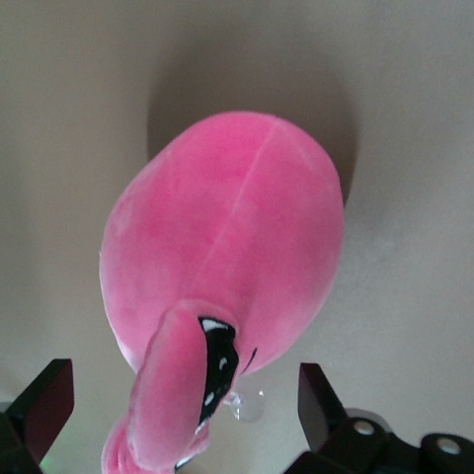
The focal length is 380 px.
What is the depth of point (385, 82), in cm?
21.3
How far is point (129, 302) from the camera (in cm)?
19.8
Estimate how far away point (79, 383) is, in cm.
54.3
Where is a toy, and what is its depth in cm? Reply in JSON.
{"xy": [226, 247], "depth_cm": 17.6}
